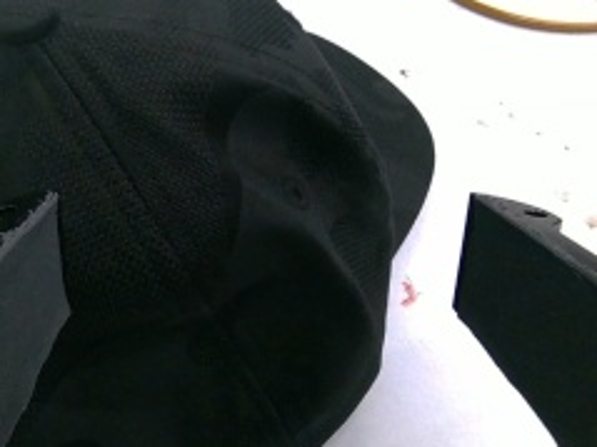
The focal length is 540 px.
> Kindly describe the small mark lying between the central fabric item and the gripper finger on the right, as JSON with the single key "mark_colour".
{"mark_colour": "red"}
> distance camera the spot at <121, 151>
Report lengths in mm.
113 mm
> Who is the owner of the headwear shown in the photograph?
The photograph cannot tell
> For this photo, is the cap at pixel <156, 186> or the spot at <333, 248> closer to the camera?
the cap at pixel <156, 186>
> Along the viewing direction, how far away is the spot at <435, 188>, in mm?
261 mm
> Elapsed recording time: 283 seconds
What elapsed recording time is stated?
283 seconds
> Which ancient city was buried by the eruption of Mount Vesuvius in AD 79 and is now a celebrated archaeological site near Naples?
Pompeii
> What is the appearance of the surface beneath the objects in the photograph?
White, with small marks
